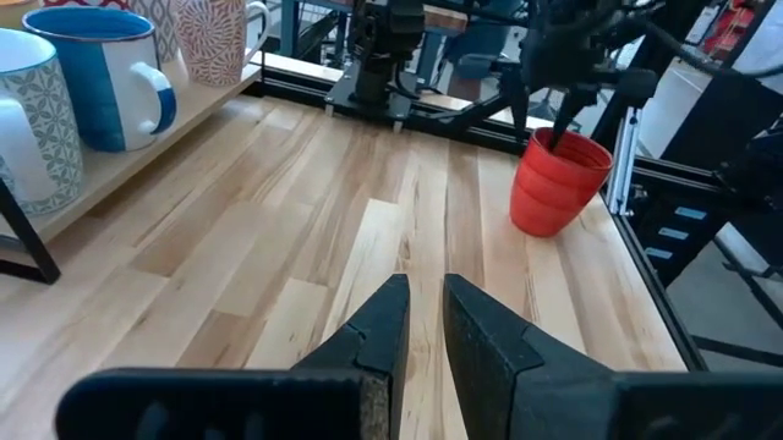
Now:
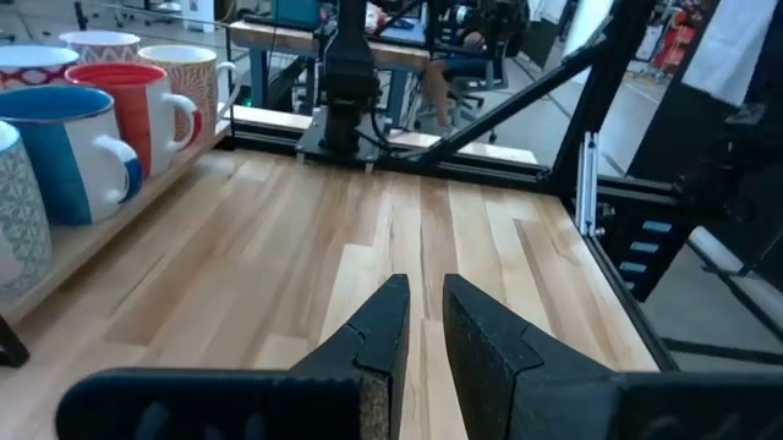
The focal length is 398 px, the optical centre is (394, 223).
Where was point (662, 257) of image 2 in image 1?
[690, 246]
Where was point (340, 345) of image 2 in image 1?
on the gripper
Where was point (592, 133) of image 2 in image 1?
[636, 109]
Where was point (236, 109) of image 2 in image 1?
[267, 56]
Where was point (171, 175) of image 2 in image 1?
[200, 114]
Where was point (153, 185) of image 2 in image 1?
[183, 121]
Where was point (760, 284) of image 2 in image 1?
[782, 287]
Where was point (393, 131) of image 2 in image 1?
[424, 91]
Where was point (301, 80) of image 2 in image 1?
[331, 37]
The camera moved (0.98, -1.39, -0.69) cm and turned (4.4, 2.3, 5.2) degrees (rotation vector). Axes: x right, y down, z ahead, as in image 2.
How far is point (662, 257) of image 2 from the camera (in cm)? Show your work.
Same point in image 1: (690, 246)
Lens distortion: small
Without the rotation = (690, 246) rotated by (-4.4, -2.3, -5.2) degrees = (669, 250)
Shift in x = 669 - 662 = 7 px, too small to triangulate
Depth by eye ≈ 67.7 cm
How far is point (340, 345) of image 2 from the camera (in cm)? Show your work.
Same point in image 1: it moves with the camera, so can't triangulate
Depth by eye ≈ 6.5 cm
